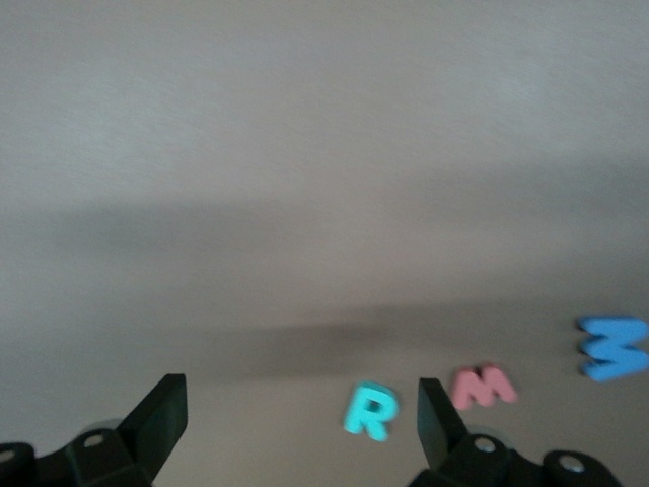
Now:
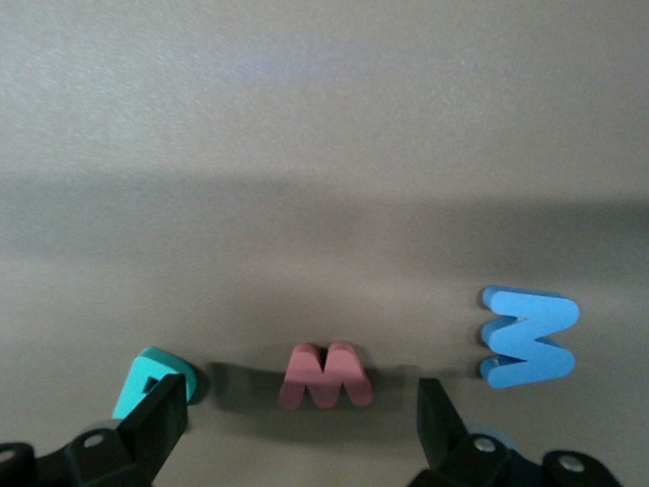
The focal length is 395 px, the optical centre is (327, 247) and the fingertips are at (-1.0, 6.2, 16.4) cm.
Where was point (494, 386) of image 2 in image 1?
[596, 380]
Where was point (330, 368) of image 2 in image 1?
[486, 380]
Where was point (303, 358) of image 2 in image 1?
[467, 375]
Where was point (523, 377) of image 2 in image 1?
[617, 372]
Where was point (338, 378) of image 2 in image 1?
[492, 386]
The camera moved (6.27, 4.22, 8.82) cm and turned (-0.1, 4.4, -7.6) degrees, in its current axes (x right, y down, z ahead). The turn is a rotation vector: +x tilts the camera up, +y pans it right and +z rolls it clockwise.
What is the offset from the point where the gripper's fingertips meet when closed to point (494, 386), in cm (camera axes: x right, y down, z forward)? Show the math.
In image 1: (596, 380)
Lens distortion: too large to triangulate
Depth ≈ 14.7 cm
Right of the camera = (x - centre x) * depth / focal length = (494 - 327) * 14.7 / 395 = 6.2 cm
Down from the camera = (y - centre y) * depth / focal length = (386 - 247) * 14.7 / 395 = 5.2 cm
From the fingertips = (right, down, depth) - fingertips = (6.2, 5.2, 14.7) - (-1.0, 6.2, 16.4) = (7.2, -1.0, -1.7) cm
Between the fingers? no
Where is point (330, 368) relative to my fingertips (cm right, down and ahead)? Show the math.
In image 1: (486, 380)
Lens distortion: small
Without the rotation = (486, 380) rotated by (0.1, -4.4, 7.6) degrees = (434, 393)
Shift in x = 434 - 330 = 104 px
Pixels from centre = 434 - 327 = 107 px
Depth = (focal length * move right - pixels from centre * move ahead) / shift = (395 * 6.27 - 107 * 8.82) / 104 = (2476.65 - 943.74) / 104 = 1532.91 / 104 = 14.7 cm
Right of the camera = (x - centre x) * depth / focal length = (330 - 327) * 14.7 / 395 = 0.1 cm
Down from the camera = (y - centre y) * depth / focal length = (368 - 247) * 14.7 / 395 = 4.5 cm
From the fingertips = (right, down, depth) - fingertips = (0.1, 4.5, 14.7) - (-1.0, 6.2, 16.4) = (1.1, -1.7, -1.7) cm
Between the fingers? maybe
